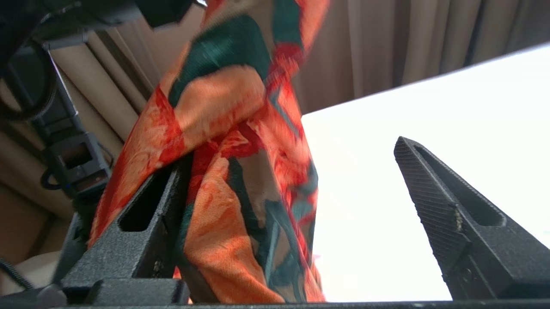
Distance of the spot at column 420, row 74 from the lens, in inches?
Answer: It's roughly 52.5 inches from the lens.
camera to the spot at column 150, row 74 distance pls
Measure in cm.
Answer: About 120.1 centimeters from the camera.
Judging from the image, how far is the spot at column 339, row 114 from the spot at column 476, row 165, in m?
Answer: approx 0.304 meters
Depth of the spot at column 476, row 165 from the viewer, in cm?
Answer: The camera is 48.6 centimeters from the spot at column 476, row 165.
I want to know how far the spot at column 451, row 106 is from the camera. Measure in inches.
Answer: About 23.4 inches.
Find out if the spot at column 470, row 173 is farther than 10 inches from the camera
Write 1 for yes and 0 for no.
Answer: 1
